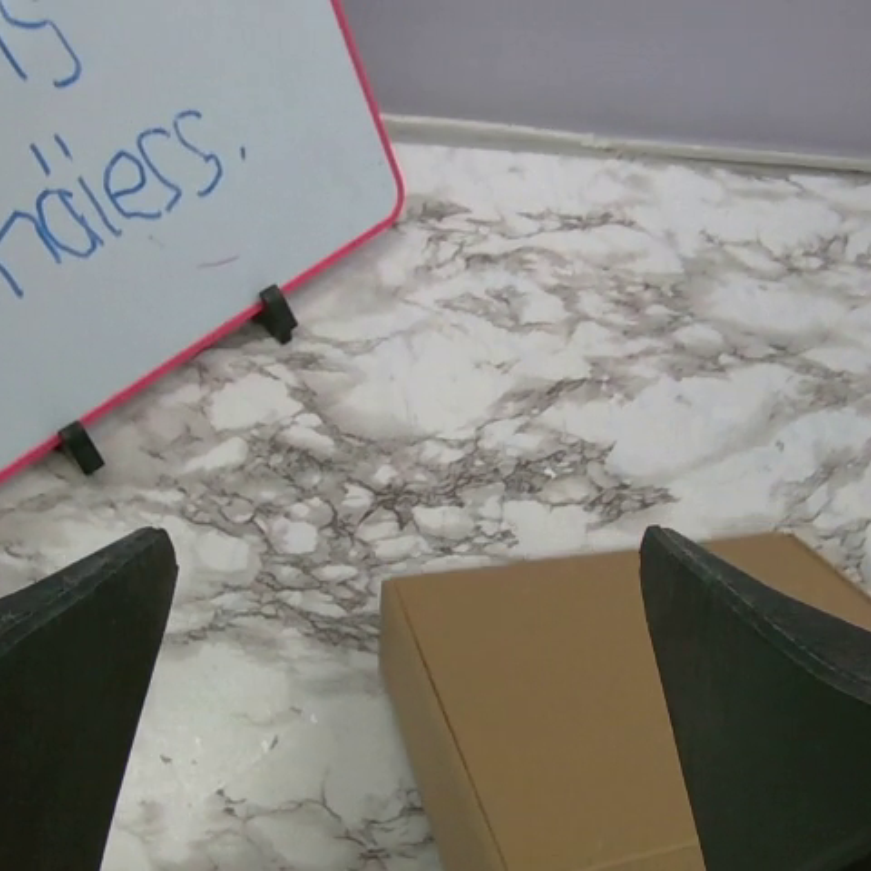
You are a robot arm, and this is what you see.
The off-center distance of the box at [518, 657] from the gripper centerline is 4.2cm right.
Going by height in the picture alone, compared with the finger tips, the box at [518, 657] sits lower.
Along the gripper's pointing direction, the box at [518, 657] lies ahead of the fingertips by 7.5cm.
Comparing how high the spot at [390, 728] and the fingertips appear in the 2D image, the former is lower.
